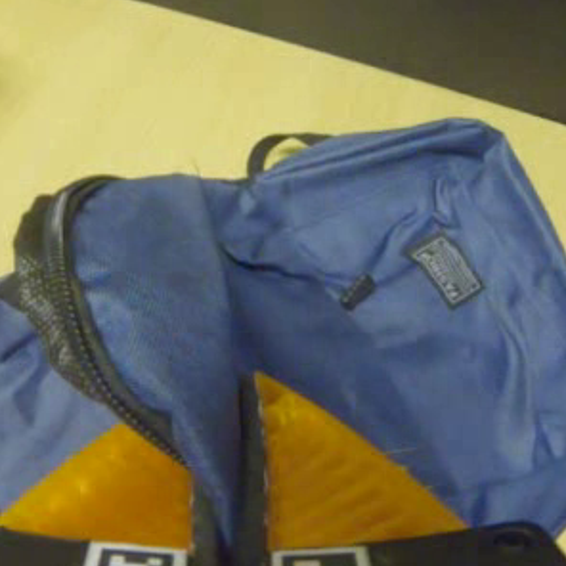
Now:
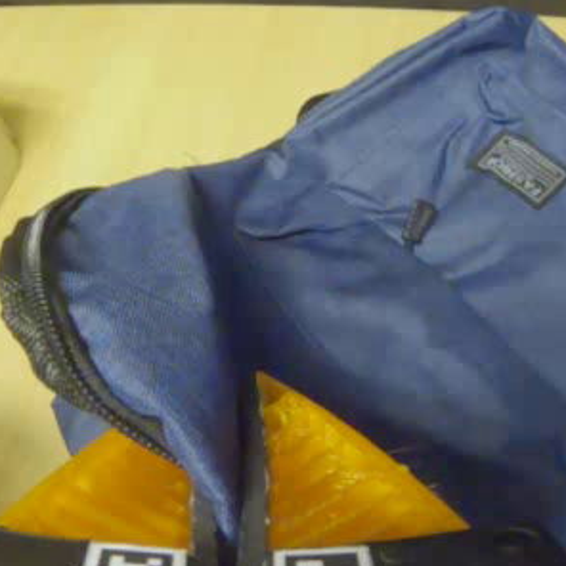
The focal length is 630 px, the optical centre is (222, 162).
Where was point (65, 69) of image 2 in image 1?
[29, 42]
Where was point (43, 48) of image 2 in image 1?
[3, 16]
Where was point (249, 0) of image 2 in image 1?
[221, 20]
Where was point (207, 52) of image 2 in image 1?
[169, 60]
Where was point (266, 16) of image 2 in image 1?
[233, 38]
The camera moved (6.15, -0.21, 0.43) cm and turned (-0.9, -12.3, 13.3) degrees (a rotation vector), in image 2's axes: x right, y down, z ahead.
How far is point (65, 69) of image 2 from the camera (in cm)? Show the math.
In image 1: (29, 42)
Lens distortion: too large to triangulate
Depth by eye ≈ 59.3 cm
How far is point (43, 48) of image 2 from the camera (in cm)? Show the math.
In image 1: (3, 16)
Lens distortion: too large to triangulate
Depth by eye ≈ 62.1 cm
